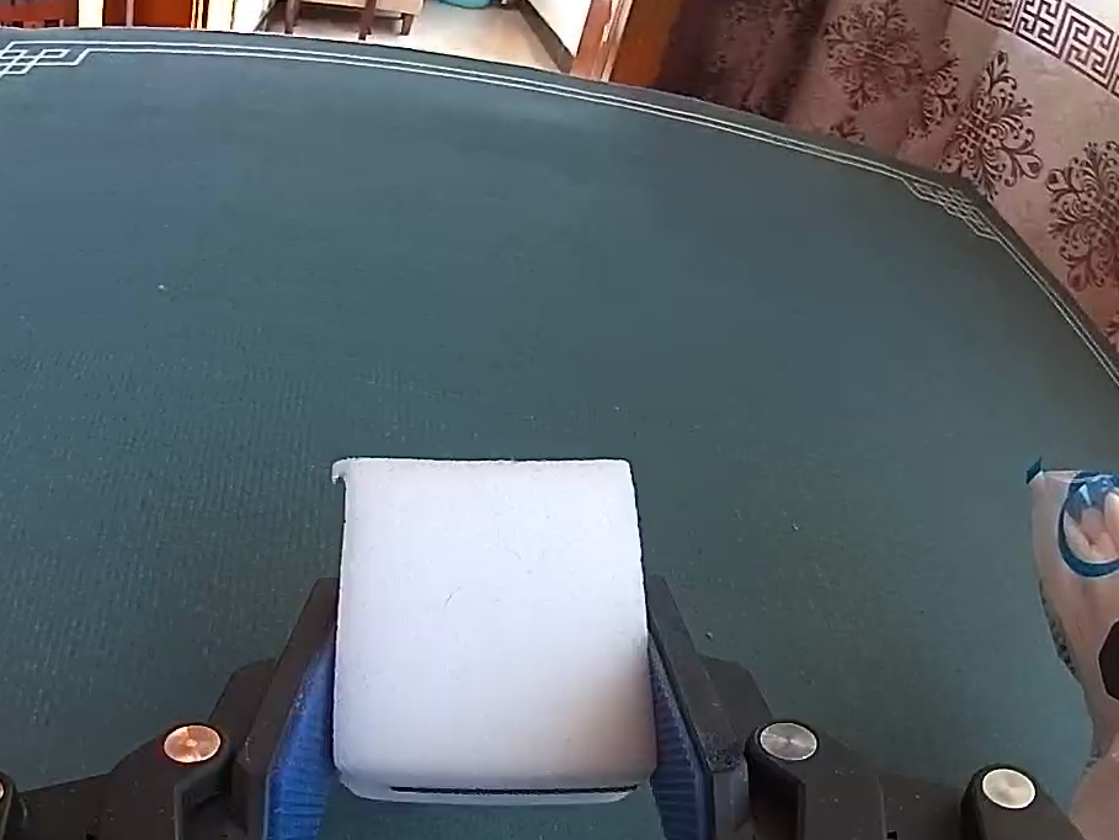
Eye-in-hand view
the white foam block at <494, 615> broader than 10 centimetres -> no
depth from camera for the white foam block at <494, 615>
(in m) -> 0.10
